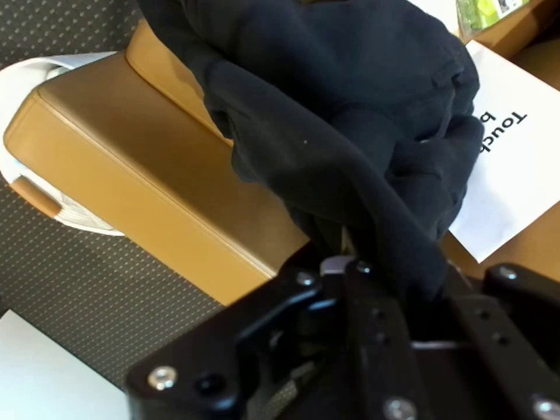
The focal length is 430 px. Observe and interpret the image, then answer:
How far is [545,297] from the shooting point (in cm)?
10.9

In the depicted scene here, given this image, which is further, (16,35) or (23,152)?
(16,35)

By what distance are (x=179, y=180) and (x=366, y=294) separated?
0.498 m

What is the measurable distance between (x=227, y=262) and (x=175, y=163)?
0.157 metres

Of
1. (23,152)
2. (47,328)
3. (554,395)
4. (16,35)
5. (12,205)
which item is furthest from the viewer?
(47,328)

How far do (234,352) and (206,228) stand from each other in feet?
1.542

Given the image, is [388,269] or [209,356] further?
[388,269]

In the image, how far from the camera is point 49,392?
61.31 inches

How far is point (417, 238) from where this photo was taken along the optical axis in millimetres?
129

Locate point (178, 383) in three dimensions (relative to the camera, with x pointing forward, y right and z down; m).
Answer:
(0.084, -0.020, 0.034)

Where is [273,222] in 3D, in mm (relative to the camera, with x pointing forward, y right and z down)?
(694, -11, 20)

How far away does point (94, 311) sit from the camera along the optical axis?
1499mm

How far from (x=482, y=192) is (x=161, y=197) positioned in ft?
1.370

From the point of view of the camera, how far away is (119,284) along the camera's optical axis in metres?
1.436

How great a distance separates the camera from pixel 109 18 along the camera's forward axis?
3.468ft

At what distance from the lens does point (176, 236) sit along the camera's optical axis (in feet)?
1.844

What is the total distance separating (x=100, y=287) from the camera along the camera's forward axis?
4.750 feet

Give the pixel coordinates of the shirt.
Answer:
[340,128]
